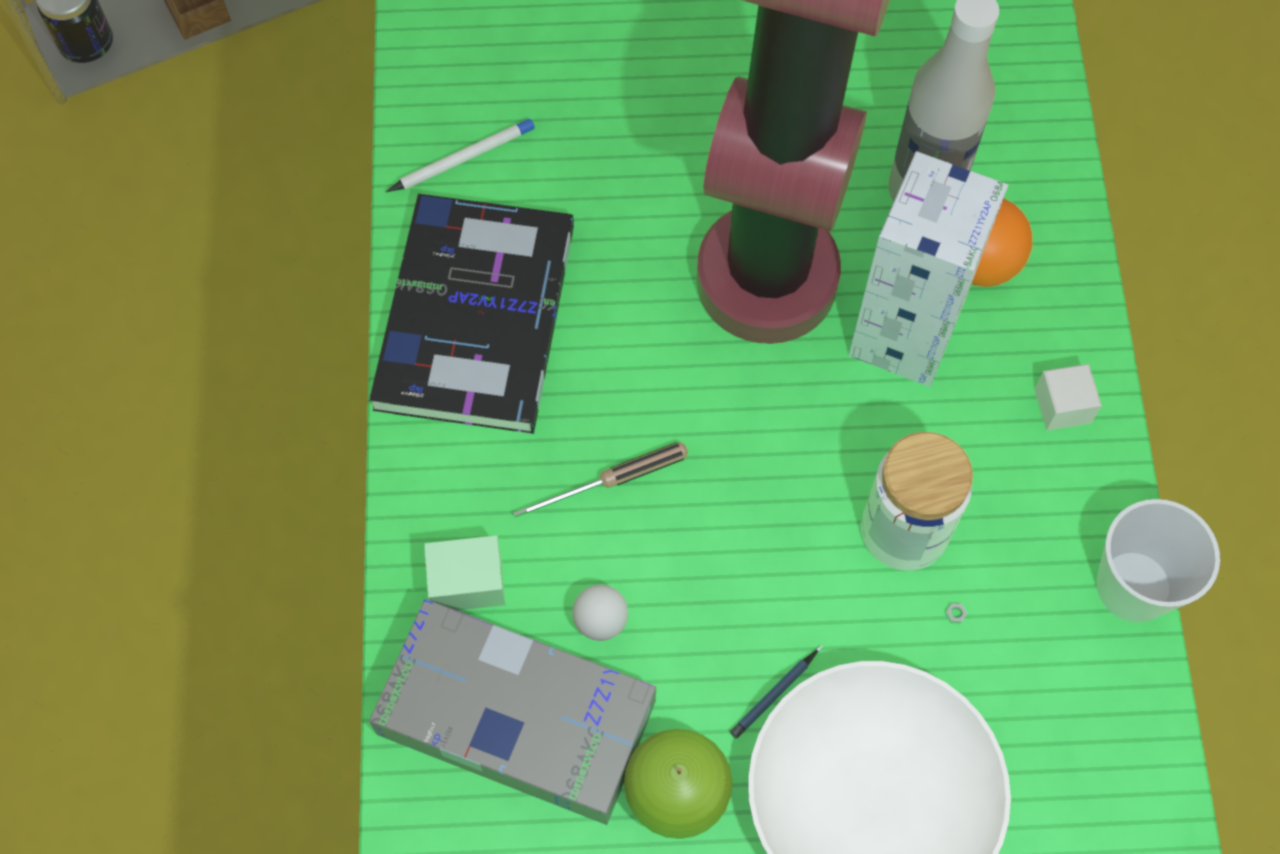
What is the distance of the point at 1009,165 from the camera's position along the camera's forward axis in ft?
4.59

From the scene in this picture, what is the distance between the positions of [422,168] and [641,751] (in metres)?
0.51

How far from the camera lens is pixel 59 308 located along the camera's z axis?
2.14 meters

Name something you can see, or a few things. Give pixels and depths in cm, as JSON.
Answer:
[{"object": "ball", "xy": [600, 612], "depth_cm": 120.9}, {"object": "bottle", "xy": [950, 95], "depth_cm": 123.6}]

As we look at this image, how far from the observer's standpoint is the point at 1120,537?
4.046ft

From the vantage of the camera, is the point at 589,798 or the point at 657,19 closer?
the point at 589,798

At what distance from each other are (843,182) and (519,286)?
29.6 cm

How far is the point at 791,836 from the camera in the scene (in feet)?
3.84

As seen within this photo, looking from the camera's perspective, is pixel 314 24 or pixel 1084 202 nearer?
pixel 1084 202

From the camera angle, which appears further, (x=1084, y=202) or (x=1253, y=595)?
(x=1253, y=595)

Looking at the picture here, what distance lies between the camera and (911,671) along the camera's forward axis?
3.872ft

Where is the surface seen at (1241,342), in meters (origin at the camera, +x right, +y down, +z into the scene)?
(0.739, -0.104, 2.126)

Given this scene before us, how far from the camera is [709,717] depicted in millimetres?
1219

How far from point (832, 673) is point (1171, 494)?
1002 mm

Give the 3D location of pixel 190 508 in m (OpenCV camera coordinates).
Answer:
(-0.530, 0.096, 2.039)

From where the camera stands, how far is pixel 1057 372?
1.29 meters

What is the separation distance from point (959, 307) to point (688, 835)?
15.92 inches

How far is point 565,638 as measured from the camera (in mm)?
1242
